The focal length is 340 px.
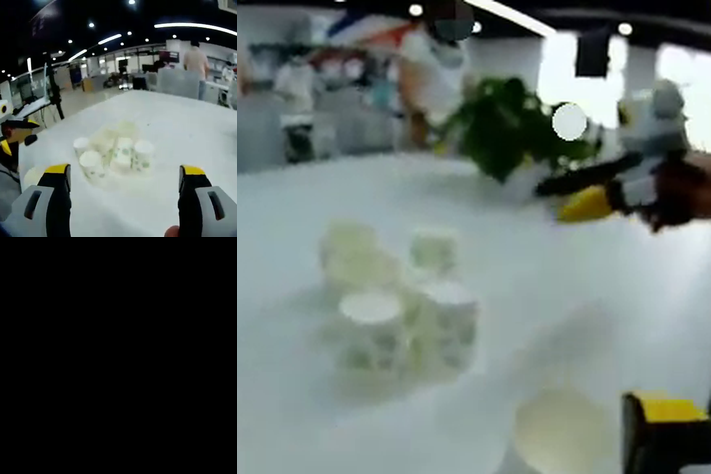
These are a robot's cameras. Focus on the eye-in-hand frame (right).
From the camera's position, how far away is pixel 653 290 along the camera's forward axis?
539 mm

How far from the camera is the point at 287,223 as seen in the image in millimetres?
586

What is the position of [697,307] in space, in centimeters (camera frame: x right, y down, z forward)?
(39.4, 11.4, 50.0)

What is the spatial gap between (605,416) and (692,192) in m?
0.233

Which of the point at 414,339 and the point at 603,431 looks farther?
the point at 414,339

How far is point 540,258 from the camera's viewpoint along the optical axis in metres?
0.596

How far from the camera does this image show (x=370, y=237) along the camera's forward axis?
0.397m

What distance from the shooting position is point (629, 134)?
333 mm

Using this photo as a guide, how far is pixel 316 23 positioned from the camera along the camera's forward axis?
159.54 inches

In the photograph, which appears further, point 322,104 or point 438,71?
point 322,104

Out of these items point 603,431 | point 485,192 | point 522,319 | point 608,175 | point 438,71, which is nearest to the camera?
point 603,431

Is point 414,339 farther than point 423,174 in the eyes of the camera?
No

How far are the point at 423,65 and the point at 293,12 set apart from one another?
4061mm

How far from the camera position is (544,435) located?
0.585 feet

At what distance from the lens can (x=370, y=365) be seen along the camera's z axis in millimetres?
257

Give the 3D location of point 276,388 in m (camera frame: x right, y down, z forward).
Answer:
(-0.174, 0.138, 0.252)

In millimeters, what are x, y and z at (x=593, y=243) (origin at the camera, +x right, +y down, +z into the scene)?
(253, 11, 696)

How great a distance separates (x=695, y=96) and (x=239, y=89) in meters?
5.273

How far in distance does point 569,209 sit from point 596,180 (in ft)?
0.434

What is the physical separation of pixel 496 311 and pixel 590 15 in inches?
208.45

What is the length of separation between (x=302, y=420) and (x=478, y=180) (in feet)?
2.993

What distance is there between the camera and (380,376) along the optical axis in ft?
0.866

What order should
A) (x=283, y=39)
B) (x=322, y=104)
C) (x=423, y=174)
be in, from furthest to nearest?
(x=283, y=39) → (x=322, y=104) → (x=423, y=174)
